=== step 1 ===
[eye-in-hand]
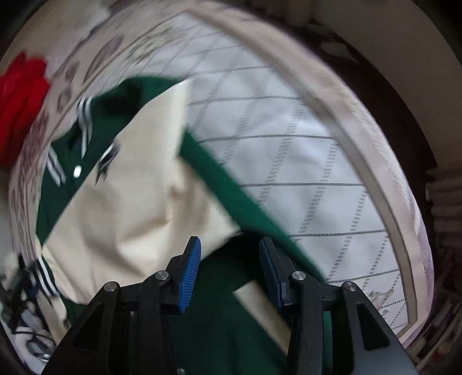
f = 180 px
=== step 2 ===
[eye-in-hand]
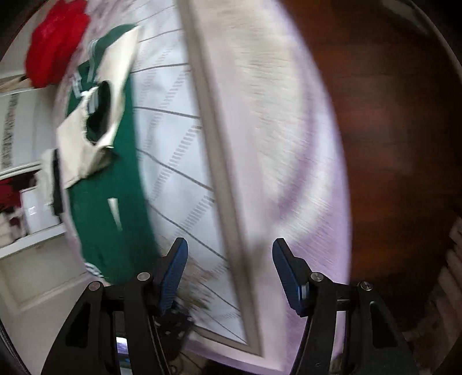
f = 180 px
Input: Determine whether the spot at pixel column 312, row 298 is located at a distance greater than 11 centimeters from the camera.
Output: No
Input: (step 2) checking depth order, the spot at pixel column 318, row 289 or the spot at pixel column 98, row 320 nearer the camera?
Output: The spot at pixel column 98, row 320
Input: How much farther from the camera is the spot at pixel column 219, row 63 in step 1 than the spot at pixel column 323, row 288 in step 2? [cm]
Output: 13.4 centimeters
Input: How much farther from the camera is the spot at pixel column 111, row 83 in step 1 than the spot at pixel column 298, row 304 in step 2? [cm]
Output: 16.0 centimeters
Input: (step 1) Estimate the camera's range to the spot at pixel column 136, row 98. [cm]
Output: 18.8 centimeters
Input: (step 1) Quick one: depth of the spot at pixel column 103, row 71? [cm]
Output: 23.3 centimeters
